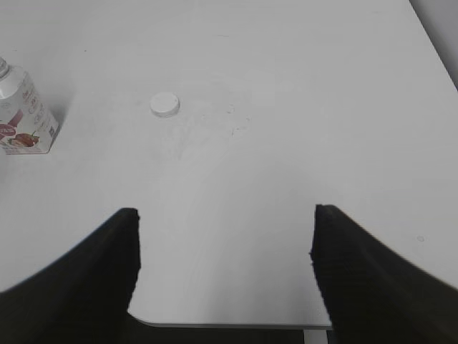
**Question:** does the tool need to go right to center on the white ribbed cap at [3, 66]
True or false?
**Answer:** false

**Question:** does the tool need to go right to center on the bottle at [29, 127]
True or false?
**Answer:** false

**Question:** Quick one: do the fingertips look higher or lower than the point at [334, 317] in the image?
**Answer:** higher

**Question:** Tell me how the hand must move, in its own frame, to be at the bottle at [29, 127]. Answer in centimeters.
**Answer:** left: 22.5 / down: 6.4 / forward: 29.8

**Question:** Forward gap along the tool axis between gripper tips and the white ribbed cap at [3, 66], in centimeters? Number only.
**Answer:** 28.4

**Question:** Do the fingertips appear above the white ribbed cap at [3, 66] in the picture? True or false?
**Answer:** false

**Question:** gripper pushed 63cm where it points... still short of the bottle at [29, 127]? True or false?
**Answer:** false

